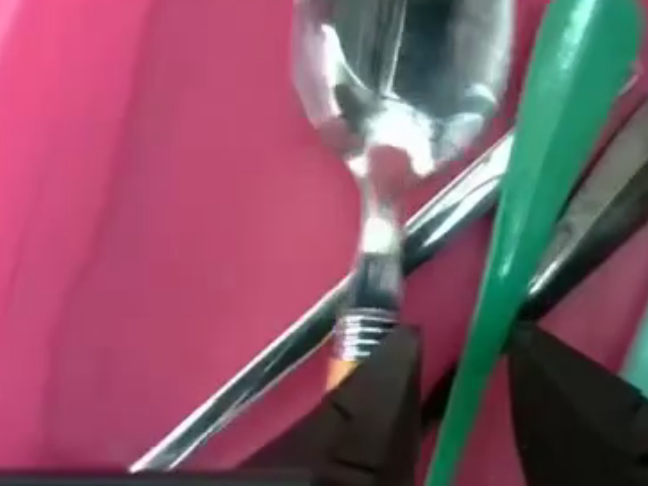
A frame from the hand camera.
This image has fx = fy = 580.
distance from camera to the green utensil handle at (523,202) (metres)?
0.104 m

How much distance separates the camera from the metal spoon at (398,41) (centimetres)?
10.5 cm

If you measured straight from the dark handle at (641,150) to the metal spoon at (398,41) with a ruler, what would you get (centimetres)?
5.2 cm

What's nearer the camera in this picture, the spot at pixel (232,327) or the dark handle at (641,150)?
The dark handle at (641,150)

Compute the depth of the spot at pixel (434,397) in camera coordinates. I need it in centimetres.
11.5 cm

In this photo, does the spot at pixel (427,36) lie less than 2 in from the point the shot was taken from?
No

